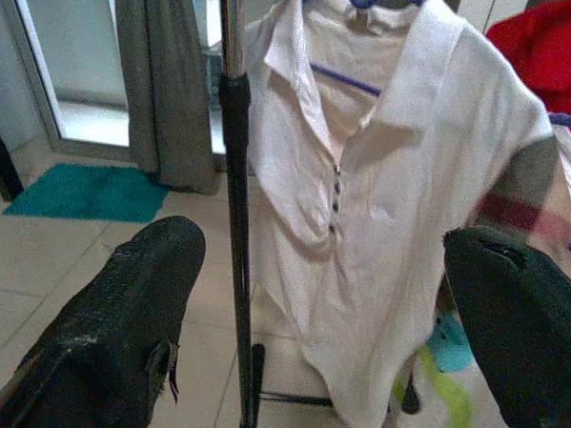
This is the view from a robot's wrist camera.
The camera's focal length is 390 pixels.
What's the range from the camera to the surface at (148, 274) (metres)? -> About 0.072 metres from the camera.
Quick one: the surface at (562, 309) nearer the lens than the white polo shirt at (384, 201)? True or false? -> true
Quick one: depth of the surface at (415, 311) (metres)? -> About 0.390 metres from the camera.
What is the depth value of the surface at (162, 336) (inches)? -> Close to 3.0 inches.
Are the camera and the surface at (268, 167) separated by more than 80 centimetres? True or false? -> false
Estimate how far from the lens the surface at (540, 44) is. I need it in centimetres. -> Roughly 36.5 centimetres from the viewpoint.
